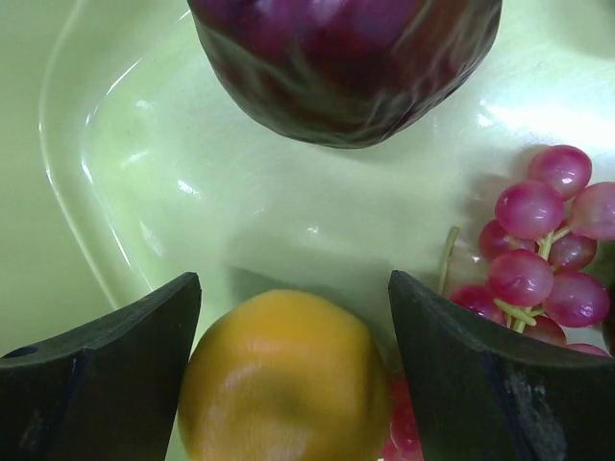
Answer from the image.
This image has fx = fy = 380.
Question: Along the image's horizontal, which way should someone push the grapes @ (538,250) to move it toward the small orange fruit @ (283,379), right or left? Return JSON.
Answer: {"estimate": "left"}

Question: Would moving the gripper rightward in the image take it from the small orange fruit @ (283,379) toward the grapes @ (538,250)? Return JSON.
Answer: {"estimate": "yes"}

